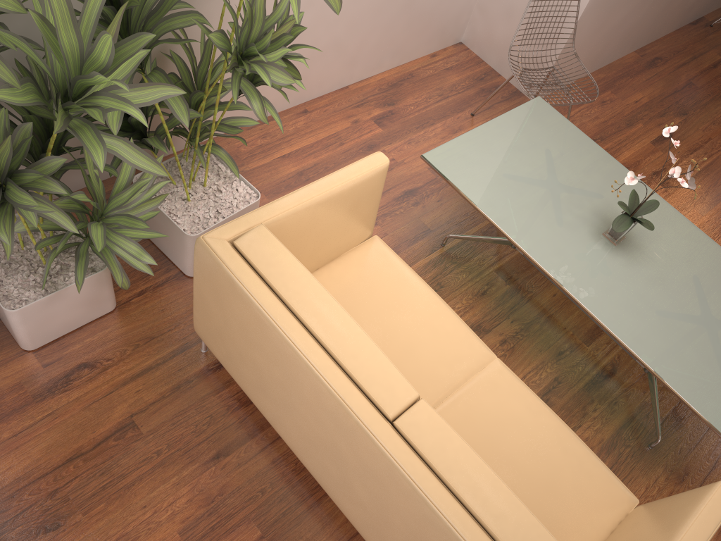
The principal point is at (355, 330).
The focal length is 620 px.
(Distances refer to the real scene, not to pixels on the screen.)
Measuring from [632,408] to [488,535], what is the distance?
1.68 metres

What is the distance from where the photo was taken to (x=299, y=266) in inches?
80.4

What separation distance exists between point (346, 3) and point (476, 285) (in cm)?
168

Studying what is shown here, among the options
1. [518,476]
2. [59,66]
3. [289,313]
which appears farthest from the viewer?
[518,476]

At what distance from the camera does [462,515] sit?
1.75m

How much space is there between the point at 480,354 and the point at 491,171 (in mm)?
940

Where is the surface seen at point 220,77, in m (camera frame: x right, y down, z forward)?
(-0.51, -0.95, 2.35)

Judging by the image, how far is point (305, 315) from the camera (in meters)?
1.97

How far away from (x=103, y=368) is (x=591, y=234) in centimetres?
223

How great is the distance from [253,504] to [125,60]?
163 cm

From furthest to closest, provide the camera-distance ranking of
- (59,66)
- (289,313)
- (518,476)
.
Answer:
1. (518,476)
2. (289,313)
3. (59,66)

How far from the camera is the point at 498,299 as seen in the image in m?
3.27

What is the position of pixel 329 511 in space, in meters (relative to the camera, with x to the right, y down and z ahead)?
(-0.11, 0.72, 2.49)

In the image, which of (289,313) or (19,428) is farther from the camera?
(19,428)

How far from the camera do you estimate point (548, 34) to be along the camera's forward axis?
3959 mm

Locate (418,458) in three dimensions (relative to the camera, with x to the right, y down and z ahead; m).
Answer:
(0.18, 0.37, 1.82)

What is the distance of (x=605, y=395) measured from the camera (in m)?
3.09

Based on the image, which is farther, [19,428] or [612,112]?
[612,112]

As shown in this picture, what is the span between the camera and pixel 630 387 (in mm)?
3153

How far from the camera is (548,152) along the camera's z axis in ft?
10.2

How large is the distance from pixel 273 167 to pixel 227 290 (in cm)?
152

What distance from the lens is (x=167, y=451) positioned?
2.47 meters

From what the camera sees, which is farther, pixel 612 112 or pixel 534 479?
pixel 612 112
